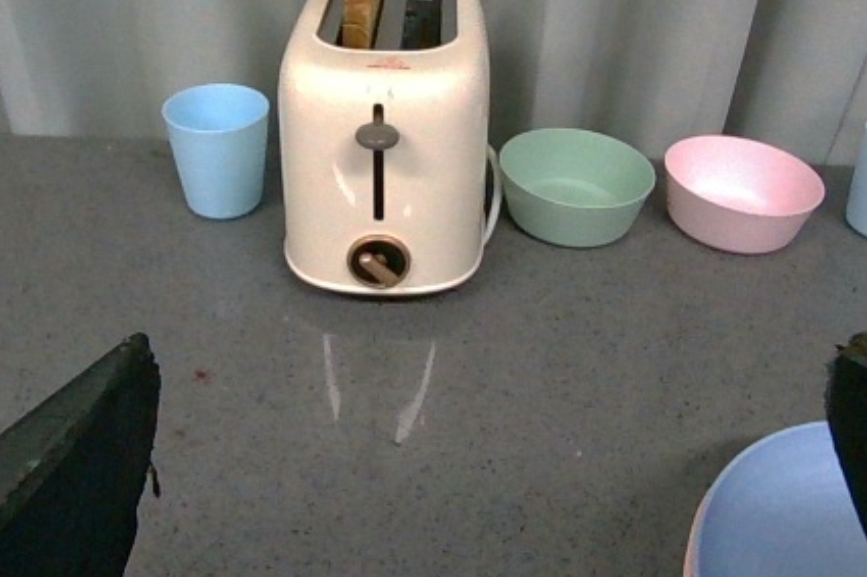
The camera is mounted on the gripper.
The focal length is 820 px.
Query: Where does the light blue plate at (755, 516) lie vertically with respect to the gripper's line of approach, according to the wrist camera?
Result: Around 25.9 centimetres down, I think.
Query: How much further along its pointing direction must the tool tip go to reach the level of the light blue plate?
Result: 18.1 centimetres more.
Query: The light blue plate sideways from the fingers: how far?
Result: 15.4 centimetres right.
